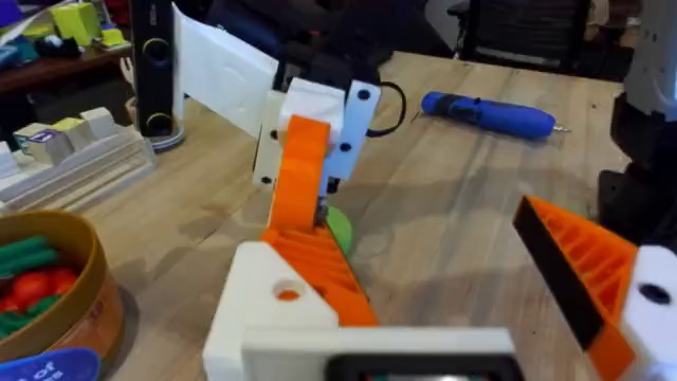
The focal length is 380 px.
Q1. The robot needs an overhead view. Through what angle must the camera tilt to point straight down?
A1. 54°

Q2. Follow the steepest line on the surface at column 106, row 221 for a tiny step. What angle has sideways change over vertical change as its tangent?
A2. 90°

